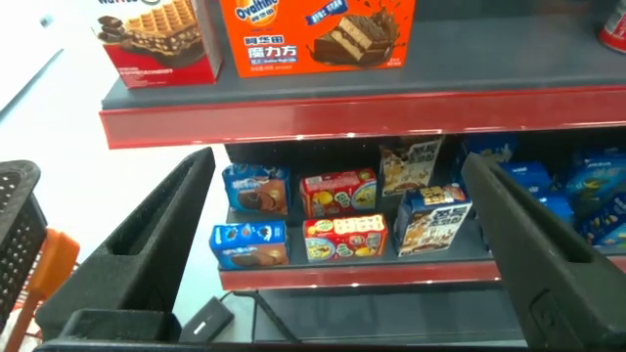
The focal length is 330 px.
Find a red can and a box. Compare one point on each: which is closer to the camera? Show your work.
Red can: pixel (609, 32), depth ≈ 34.9 cm
Box: pixel (314, 35), depth ≈ 29.2 cm
Compare the depths: 29.2 < 34.9
Closer: box
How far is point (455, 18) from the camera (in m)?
0.401
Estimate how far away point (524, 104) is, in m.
0.306
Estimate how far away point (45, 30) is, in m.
1.800
